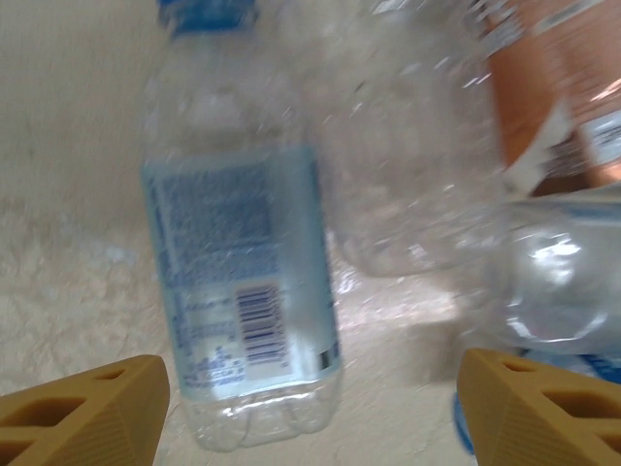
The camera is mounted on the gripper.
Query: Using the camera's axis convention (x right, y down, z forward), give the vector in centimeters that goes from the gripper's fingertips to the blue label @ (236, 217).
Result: (-2.1, -3.8, 1.6)
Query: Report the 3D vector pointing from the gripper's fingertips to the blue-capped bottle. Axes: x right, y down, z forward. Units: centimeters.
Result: (-2.2, -4.6, 1.4)
